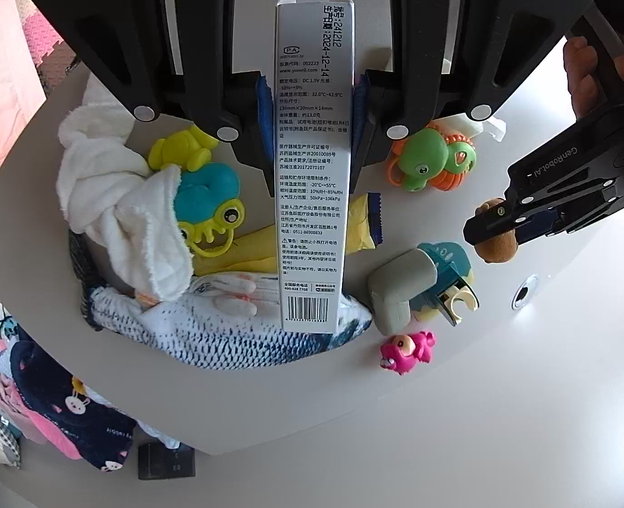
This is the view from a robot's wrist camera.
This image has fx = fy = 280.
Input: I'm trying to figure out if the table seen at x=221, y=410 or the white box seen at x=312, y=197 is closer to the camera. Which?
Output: white box
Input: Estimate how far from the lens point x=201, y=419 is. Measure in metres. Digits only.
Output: 0.307
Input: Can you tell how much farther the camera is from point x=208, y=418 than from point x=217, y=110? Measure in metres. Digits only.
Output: 0.240
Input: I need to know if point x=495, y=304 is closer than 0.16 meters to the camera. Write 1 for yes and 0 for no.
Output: 0
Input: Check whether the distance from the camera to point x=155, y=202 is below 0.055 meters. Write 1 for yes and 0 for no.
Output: 0
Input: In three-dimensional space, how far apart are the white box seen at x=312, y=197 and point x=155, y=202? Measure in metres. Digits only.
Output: 0.072
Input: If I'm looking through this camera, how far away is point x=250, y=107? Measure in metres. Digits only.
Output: 0.072
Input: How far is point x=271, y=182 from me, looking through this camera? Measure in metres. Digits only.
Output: 0.106
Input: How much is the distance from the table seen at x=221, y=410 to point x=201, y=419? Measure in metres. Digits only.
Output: 0.043
